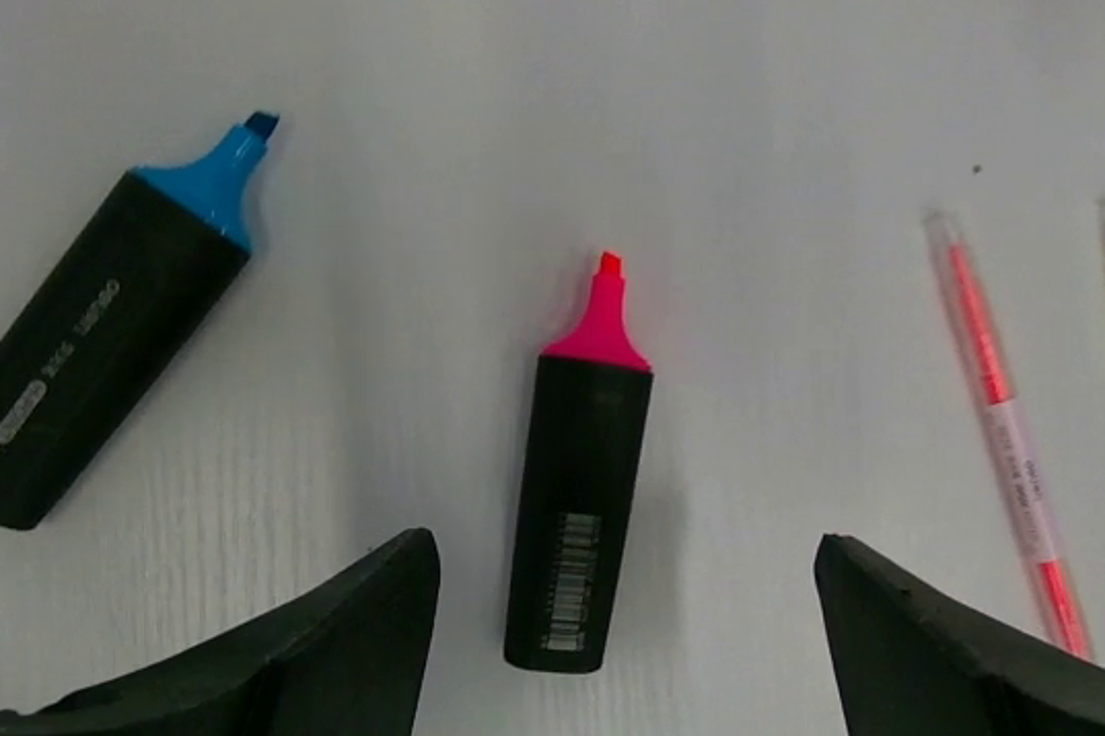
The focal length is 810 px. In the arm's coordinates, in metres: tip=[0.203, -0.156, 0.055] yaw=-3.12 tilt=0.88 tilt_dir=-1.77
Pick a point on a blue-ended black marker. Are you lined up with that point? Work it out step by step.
Blue-ended black marker: pixel (163, 247)
Going straight down, the gripper lands at: (593, 536)
Offset right in the picture ≈ -0.089 m
Offset up in the picture ≈ 0.059 m
Picture right, in the arm's axes = (cos(yaw), sin(yaw)) = (cos(-3.12), sin(-3.12)) = (-1.000, -0.022)
Picture up, in the arm's axes = (-sin(yaw), cos(yaw)) = (0.022, -1.000)
Move = offset right × picture right + offset up × picture up = -0.089 × (-1.000, -0.022) + 0.059 × (0.022, -1.000) = (0.090, -0.057) m
Target = tip + move = (0.203, -0.156) + (0.090, -0.057) = (0.293, -0.213) m
Distance to move = √(0.090² + (-0.057)²) = 0.107 m
Lined up (within 0.02 m)? 0.107 ≥ 0.02, so no
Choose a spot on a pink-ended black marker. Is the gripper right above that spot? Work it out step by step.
Pink-ended black marker: pixel (593, 381)
Going straight down, the gripper lands at: (593, 536)
Offset right in the picture ≈ 0.000 m
Offset up in the picture ≈ 0.035 m
Picture right, in the arm's axes = (cos(yaw), sin(yaw)) = (cos(-3.12), sin(-3.12)) = (-1.000, -0.022)
Picture up, in the arm's axes = (-sin(yaw), cos(yaw)) = (0.022, -1.000)
Move = offset right × picture right + offset up × picture up = 0.000 × (-1.000, -0.022) + 0.035 × (0.022, -1.000) = (0.001, -0.035) m
Target = tip + move = (0.203, -0.156) + (0.001, -0.035) = (0.204, -0.191) m
Distance to move = √(0.001² + (-0.035)²) = 0.035 m
Lined up (within 0.02 m)? 0.035 ≥ 0.02, so no
